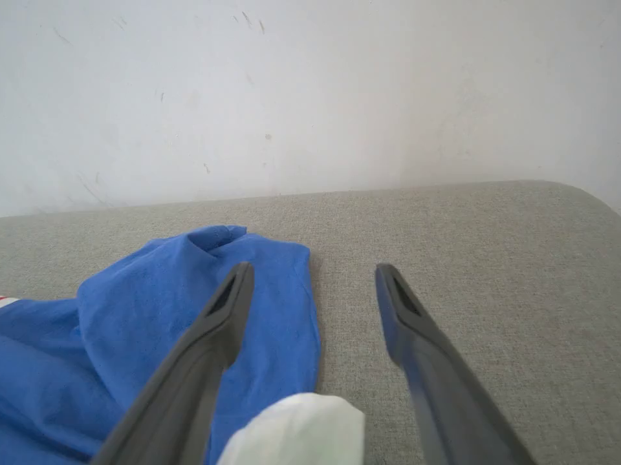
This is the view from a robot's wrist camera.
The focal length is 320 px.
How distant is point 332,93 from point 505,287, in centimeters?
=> 34.2
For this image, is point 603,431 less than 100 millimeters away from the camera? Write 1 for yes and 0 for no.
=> 0
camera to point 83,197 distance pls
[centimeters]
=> 63.7
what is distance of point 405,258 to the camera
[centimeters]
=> 30.4
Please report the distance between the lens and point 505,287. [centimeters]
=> 26.8
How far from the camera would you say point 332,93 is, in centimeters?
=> 46.2
